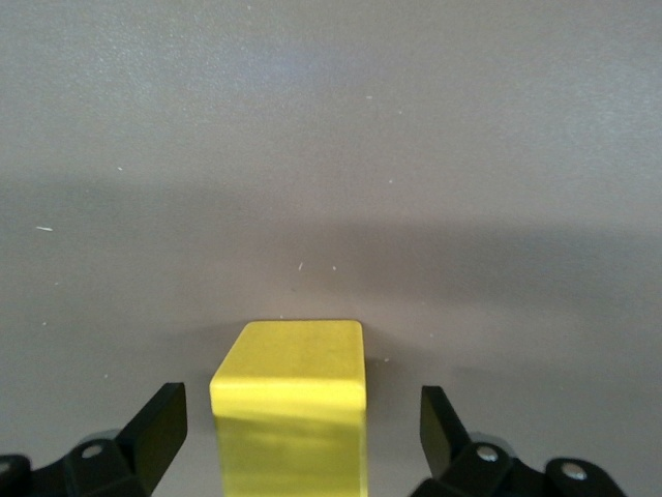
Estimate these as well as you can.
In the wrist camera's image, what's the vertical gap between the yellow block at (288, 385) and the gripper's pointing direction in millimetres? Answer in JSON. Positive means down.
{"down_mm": -21}
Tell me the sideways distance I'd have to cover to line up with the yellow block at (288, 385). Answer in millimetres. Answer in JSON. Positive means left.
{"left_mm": 4}
